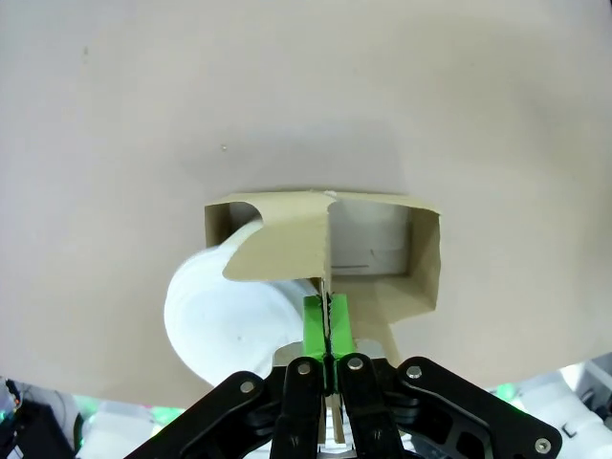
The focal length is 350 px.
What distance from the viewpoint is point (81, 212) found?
1.082 ft

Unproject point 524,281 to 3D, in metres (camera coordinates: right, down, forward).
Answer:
(0.266, 0.057, 0.361)

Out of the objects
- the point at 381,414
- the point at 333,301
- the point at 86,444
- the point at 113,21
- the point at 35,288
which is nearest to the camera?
the point at 381,414

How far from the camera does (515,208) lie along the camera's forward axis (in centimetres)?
34.3

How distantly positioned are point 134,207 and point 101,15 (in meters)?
0.23

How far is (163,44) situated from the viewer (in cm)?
29.9

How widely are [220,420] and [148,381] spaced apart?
35.8cm

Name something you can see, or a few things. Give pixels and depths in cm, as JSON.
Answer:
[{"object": "carrier", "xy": [382, 277], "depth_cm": 34.9}]

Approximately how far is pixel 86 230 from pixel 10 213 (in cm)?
13.2

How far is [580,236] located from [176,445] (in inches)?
19.04

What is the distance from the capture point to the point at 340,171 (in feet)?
1.08

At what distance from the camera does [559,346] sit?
0.39 metres

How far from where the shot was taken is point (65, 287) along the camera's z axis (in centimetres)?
34.6

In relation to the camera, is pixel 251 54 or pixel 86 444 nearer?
pixel 251 54

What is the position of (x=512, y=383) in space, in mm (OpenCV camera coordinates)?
(289, 210, 395)

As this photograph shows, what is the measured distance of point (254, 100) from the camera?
1.032 feet

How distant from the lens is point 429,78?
0.31 metres

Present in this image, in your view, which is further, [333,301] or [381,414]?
[333,301]
